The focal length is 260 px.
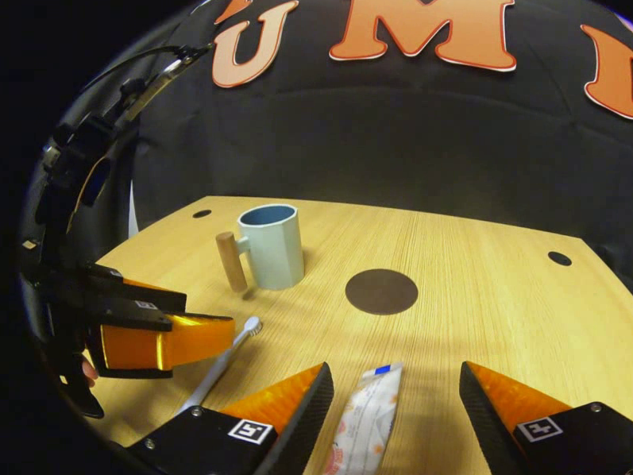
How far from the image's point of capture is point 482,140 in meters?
0.348

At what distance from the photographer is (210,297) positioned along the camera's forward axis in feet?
1.011

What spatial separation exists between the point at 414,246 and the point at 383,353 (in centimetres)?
21.6

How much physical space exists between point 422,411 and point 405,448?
41mm

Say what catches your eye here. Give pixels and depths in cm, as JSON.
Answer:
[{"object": "toothpaste", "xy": [358, 436], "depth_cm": 11.6}, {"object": "dark round coaster", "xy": [380, 291], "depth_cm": 28.6}]

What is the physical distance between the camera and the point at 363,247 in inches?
14.96

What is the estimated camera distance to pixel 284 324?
257 mm

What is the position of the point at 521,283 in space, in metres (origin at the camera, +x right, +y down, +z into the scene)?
(0.273, 0.068, 0.255)

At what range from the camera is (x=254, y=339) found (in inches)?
9.47

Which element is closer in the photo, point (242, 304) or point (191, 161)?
point (242, 304)

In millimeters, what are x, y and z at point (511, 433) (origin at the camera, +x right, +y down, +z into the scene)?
(62, 80, 42)

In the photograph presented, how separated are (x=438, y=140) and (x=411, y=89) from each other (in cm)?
12.2

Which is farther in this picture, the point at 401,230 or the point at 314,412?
the point at 401,230

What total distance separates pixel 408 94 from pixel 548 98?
257mm

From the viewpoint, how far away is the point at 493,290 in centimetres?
25.6

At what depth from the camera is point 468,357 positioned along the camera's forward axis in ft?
0.593

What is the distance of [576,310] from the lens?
0.185 meters

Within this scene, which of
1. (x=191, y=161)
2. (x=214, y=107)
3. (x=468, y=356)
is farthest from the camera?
(x=191, y=161)
